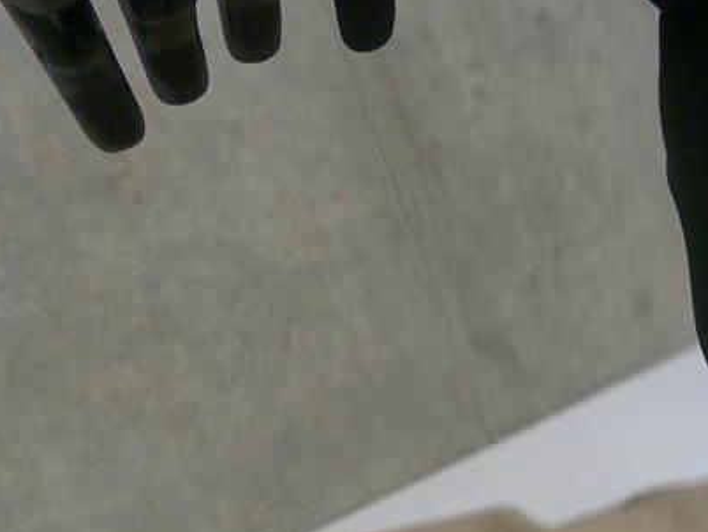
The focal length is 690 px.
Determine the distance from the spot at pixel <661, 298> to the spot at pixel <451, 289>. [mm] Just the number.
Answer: 250
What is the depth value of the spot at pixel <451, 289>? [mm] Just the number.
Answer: 722
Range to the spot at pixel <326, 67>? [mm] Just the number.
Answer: 689
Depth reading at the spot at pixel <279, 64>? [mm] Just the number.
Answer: 680
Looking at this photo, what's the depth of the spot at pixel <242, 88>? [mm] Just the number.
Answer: 675
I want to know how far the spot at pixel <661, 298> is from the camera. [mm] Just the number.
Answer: 765
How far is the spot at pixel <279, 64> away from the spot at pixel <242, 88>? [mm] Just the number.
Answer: 43
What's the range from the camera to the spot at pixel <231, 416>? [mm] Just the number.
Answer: 687
